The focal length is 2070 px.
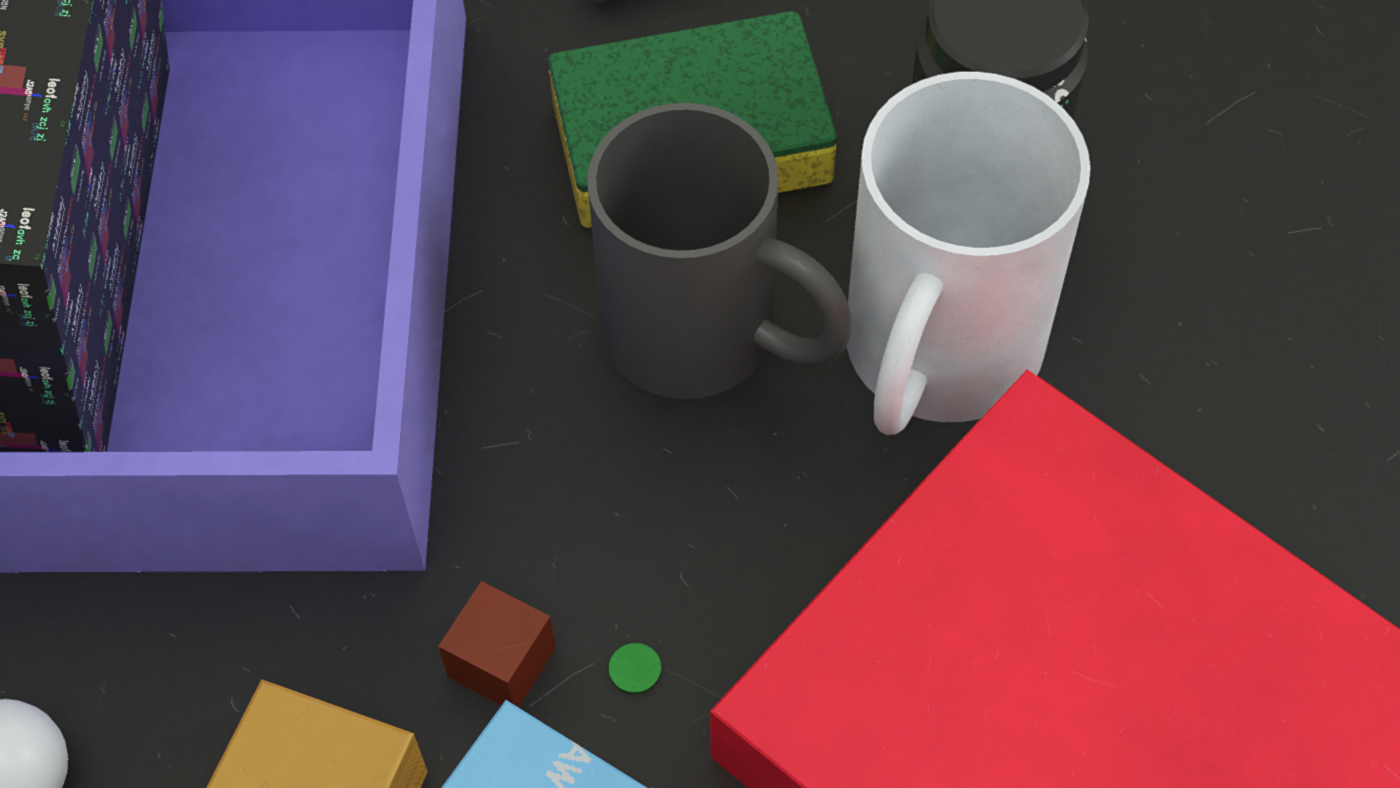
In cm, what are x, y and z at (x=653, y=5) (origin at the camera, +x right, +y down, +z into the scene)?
(-2.0, -16.7, 88.5)

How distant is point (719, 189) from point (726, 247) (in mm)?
72

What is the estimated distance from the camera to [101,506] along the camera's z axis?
27.88 inches

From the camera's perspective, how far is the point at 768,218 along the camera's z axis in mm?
716

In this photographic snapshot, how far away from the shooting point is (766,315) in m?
0.772

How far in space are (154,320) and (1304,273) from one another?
0.451 metres

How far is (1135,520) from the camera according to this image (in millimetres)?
710

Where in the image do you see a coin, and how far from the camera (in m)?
(635, 668), 0.730 m

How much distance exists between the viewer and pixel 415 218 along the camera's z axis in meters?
0.740

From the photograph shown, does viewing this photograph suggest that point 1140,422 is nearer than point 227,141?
Yes

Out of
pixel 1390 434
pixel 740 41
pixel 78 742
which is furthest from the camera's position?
pixel 740 41

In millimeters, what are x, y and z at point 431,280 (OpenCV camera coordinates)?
(-101, -42, 773)

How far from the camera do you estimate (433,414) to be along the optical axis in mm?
777

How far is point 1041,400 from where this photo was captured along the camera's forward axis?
0.734 metres

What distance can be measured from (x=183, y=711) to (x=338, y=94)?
27.3 cm

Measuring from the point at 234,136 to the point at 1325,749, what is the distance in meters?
0.486

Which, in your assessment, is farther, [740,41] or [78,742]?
[740,41]

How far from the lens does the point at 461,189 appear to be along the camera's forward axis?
83.8 cm
